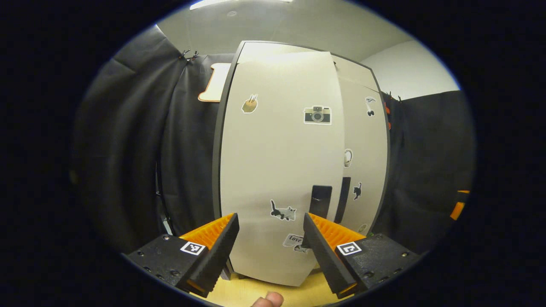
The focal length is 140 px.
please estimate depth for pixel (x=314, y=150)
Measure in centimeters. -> Roughly 22 cm
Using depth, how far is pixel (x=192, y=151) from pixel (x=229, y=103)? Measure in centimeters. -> Roughly 46 cm
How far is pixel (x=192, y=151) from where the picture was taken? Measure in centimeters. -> Roughly 61 cm
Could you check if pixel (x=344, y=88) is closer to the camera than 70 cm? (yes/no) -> Yes
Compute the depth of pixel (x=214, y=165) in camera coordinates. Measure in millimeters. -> Roughly 293 mm
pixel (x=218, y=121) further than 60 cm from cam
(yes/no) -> No
